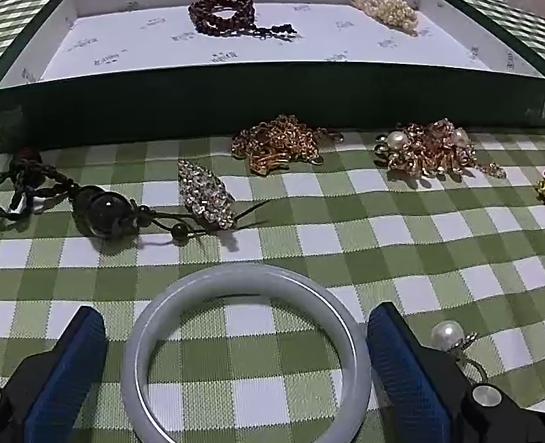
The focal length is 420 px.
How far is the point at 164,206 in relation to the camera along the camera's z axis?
0.157 meters

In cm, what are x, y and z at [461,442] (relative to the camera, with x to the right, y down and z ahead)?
(3.7, 4.3, 6.6)

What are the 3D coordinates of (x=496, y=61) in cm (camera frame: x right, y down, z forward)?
(17.3, -11.8, 26.8)

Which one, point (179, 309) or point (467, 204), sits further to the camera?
point (467, 204)

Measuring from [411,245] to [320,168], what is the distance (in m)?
0.053

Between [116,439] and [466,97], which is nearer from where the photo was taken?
[116,439]

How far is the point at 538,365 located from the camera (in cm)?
11.6

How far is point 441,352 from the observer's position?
0.298 ft

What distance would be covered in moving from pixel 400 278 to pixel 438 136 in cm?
7.8

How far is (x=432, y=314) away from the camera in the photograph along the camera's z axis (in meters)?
0.131

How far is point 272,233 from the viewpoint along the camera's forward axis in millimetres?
151

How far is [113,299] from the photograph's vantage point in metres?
0.127

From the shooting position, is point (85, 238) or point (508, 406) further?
point (85, 238)

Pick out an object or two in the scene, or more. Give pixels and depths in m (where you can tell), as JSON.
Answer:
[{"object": "gold brooch", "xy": [280, 145], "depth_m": 0.179}, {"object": "pearl ring", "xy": [450, 338]}, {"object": "dark bead bracelet", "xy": [232, 12]}, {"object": "pearl-and-gold chain", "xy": [433, 151]}, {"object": "green tray", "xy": [273, 107], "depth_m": 0.184}, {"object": "black cord pendant", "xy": [109, 215]}]

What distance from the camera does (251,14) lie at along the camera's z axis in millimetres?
288

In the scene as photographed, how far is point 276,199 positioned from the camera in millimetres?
164

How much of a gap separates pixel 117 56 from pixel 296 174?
0.159 m

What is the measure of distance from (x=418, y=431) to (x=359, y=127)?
0.154m
